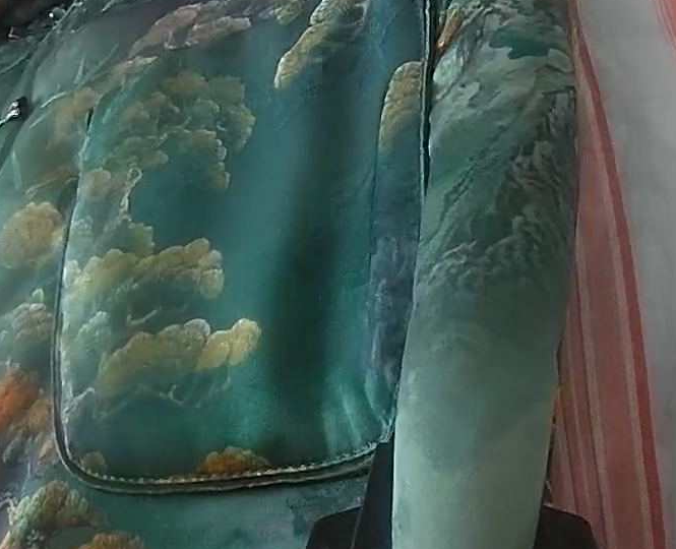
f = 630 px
The range from the camera to the surface at <53, 196> is 21 centimetres.
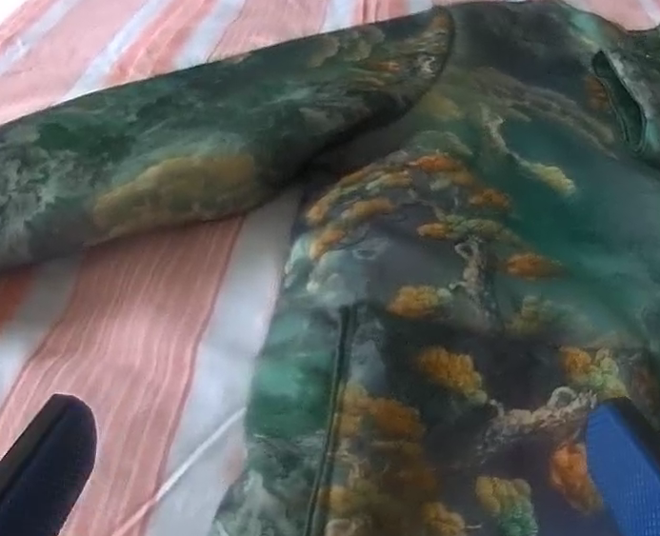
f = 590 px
The range from the camera to the surface at <631, 25> is 55 centimetres.
